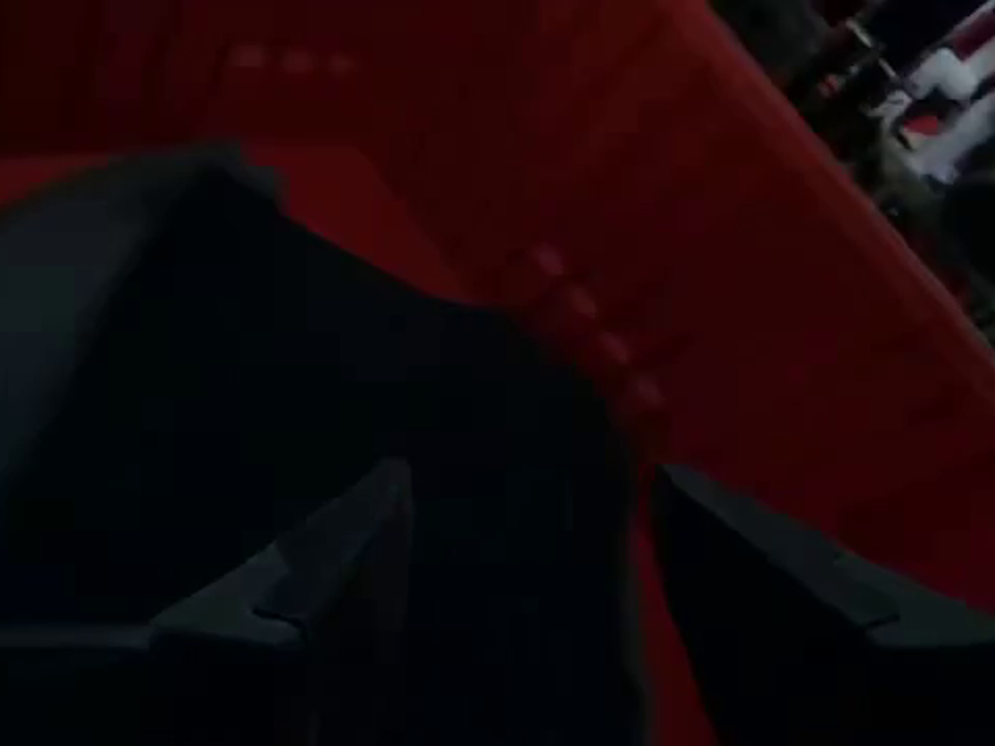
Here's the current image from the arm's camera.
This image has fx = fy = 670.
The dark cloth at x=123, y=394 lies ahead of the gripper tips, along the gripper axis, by 8.2 centimetres.
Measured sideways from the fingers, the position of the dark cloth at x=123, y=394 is 11.2 centimetres left.
